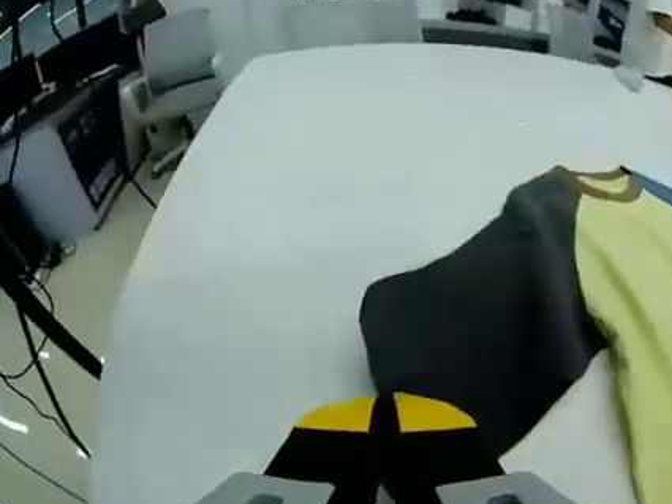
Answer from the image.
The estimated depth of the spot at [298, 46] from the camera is 901 millimetres.
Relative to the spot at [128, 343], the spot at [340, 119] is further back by 218 millimetres.
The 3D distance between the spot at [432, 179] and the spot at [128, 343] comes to 310 millimetres.
